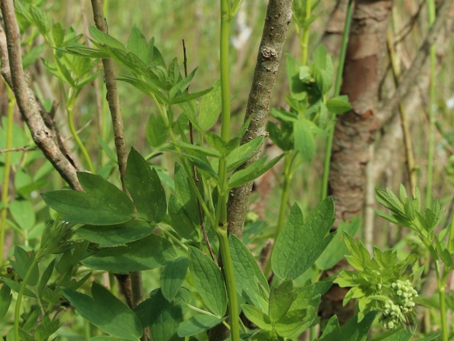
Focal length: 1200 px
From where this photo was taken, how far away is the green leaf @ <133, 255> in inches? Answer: Estimated at 42.3 inches.
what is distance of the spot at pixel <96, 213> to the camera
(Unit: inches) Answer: Around 41.7 inches.
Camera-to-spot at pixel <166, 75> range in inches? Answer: Somewhere near 39.9 inches.
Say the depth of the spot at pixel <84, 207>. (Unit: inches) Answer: About 41.8 inches from the camera.
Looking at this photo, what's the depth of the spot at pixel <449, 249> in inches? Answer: Around 45.0 inches.
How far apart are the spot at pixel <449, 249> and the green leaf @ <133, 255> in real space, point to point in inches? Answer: They're about 12.1 inches apart.
